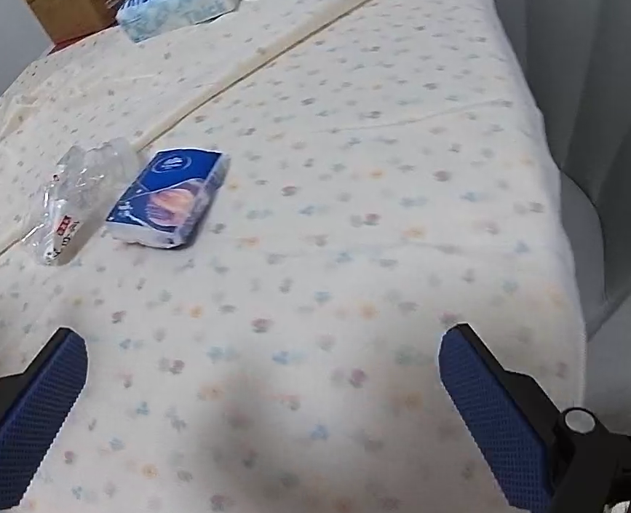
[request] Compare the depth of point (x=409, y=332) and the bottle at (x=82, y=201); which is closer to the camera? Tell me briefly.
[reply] The nearer one is point (x=409, y=332).
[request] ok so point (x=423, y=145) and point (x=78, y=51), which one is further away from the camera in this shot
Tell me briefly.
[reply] Point (x=78, y=51) is further away.
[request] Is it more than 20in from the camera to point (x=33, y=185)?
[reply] No
